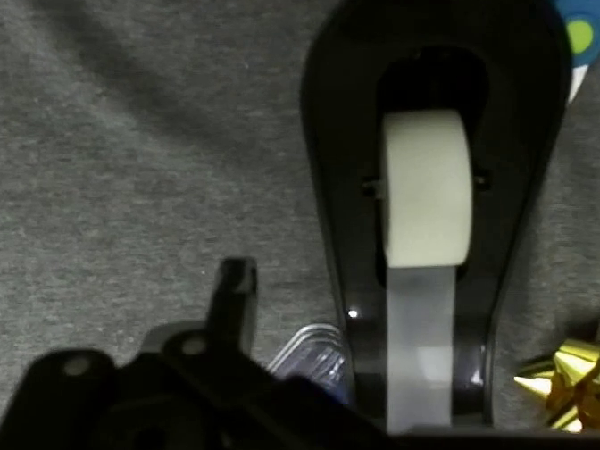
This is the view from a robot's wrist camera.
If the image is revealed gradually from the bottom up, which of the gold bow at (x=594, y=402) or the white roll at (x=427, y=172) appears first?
the gold bow
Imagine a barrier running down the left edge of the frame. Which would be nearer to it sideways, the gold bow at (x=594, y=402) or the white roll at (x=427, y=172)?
the white roll
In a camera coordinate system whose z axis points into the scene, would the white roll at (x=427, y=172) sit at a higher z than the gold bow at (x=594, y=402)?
no
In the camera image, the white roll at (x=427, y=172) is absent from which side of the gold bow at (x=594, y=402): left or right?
right
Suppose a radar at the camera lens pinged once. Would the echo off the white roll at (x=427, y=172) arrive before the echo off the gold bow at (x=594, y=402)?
yes
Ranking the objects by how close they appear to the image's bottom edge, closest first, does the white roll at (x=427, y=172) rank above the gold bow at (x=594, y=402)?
no
